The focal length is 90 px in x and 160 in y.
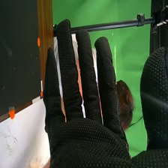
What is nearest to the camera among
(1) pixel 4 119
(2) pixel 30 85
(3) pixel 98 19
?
(1) pixel 4 119

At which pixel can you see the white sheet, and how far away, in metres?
[28, 129], 0.249 metres

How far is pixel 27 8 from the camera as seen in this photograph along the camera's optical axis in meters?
0.260

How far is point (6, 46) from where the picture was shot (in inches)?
7.66

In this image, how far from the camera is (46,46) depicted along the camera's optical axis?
0.364 m

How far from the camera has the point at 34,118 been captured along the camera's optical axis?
0.276 meters

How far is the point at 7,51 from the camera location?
0.196 m

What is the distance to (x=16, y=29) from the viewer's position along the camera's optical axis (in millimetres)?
220

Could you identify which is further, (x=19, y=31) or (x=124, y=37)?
(x=124, y=37)

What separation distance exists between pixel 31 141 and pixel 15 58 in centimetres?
14.4

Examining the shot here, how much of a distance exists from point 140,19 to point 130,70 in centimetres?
96.9

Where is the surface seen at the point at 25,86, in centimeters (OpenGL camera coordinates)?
(-17.4, -0.5, -24.5)

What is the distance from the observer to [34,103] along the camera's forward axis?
283mm

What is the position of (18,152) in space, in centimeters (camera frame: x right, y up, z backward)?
(-17.0, -10.0, -21.5)

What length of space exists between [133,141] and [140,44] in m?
0.776

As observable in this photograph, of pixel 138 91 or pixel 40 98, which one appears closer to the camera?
pixel 40 98

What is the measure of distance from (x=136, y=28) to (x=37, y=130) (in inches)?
52.21

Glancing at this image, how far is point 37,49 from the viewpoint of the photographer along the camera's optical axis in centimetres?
30.8
